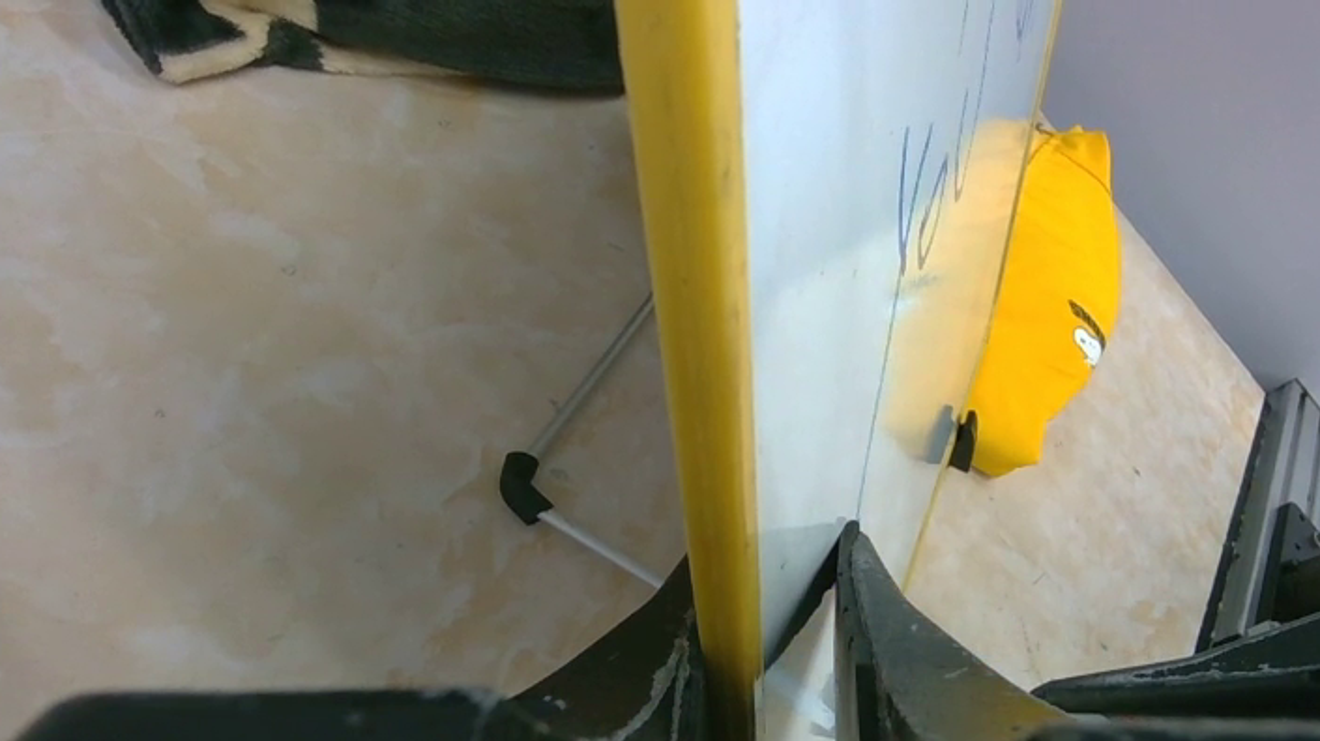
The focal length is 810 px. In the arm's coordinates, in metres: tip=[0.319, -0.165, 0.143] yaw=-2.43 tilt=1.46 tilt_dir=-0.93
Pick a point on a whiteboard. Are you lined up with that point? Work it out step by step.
Whiteboard: at (890, 85)
Where the gripper would land if lowered vertically: (779, 554)
Error right in the image ≈ -0.022 m (measured parallel to the ground, though from here the point appears right of the landing spot)
Error up in the image ≈ 0.034 m
Image right, in the arm's axes = (cos(yaw), sin(yaw)) = (cos(-2.43), sin(-2.43)) = (-0.757, -0.653)
Image up, in the arm's axes = (-sin(yaw), cos(yaw)) = (0.653, -0.757)
Move = error right · image right + error up · image up = -0.022 · (-0.757, -0.653) + 0.034 · (0.653, -0.757) = (0.039, -0.011) m
New position = tip + move = (0.319, -0.165) + (0.039, -0.011) = (0.358, -0.176) m
Length of the move = √(0.039² + (-0.011)²) = 0.041 m
Lined up (within 0.02 m)? 0.041 ≥ 0.02, so no
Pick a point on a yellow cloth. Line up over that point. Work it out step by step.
Yellow cloth: at (1055, 317)
Where the gripper would land if lowered vertically: (779, 554)
Error right in the image ≈ 0.246 m
Error up in the image ≈ 0.253 m
Image right, in the arm's axes = (cos(yaw), sin(yaw)) = (cos(-2.43), sin(-2.43)) = (-0.757, -0.653)
Image up, in the arm's axes = (-sin(yaw), cos(yaw)) = (0.653, -0.757)
Move = error right · image right + error up · image up = 0.246 · (-0.757, -0.653) + 0.253 · (0.653, -0.757) = (-0.021, -0.352) m
New position = tip + move = (0.319, -0.165) + (-0.021, -0.352) = (0.298, -0.517) m
Length of the move = √((-0.021)² + (-0.352)²) = 0.353 m
Already lined up (within 0.02 m)? 0.353 ≥ 0.02, so no
